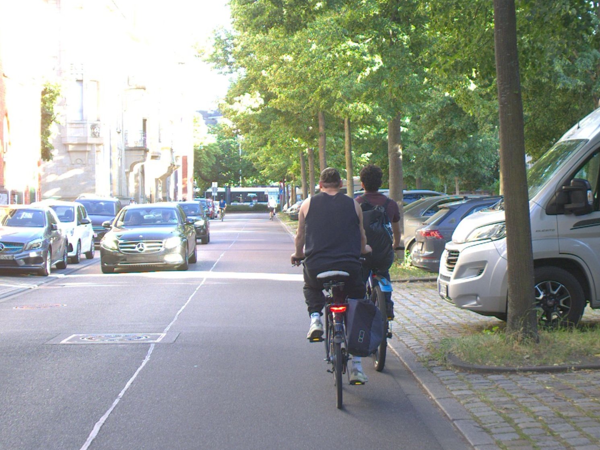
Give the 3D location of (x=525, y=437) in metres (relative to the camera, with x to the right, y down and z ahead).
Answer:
(1.40, 1.31, 8.54)

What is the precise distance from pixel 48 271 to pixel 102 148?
40.0 meters

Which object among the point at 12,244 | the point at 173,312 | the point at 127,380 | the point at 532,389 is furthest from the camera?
the point at 12,244

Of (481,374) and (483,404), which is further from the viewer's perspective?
(481,374)

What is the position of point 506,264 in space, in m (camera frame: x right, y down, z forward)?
(2.09, 0.40, 13.92)

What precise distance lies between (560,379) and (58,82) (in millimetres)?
48412

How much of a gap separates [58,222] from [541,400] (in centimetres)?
2032

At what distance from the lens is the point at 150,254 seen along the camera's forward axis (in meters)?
29.2

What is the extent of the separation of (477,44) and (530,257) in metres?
2.88

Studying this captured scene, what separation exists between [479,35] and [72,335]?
5.25m

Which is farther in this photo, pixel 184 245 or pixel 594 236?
pixel 184 245

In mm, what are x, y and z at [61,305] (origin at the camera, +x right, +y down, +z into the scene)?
(-3346, 1123, 19359)

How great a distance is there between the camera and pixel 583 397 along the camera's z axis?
9922 mm

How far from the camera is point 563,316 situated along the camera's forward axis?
13889 millimetres

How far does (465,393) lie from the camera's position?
10.6 metres

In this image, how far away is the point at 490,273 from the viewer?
14225 mm

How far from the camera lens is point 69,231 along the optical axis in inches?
1161

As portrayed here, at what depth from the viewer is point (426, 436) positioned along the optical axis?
28.8 ft

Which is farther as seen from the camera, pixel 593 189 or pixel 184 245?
pixel 184 245

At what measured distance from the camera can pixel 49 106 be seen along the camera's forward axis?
50.3 meters

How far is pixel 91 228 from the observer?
33916mm

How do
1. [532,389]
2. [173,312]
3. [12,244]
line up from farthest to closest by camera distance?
[12,244] > [173,312] > [532,389]

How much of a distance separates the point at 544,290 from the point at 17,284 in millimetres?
14658
